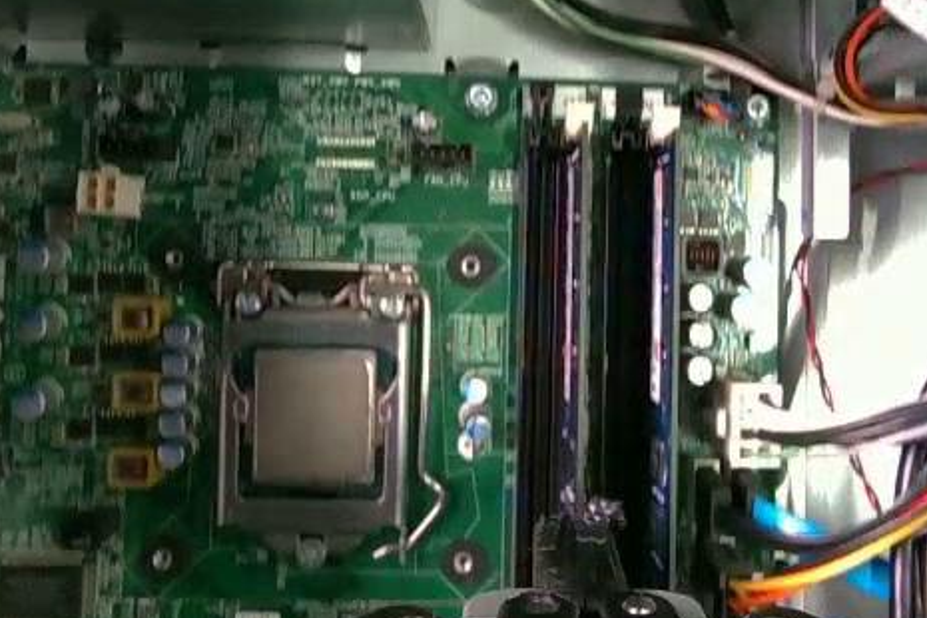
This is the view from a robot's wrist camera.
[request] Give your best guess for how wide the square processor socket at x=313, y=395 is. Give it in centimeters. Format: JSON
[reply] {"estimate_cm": 3.0}
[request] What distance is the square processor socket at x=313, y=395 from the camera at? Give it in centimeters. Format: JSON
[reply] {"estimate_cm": 19.4}
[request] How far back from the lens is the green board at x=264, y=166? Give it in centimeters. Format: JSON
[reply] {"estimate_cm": 20.2}
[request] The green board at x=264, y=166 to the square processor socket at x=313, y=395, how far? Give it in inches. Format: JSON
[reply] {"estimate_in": 2.3}
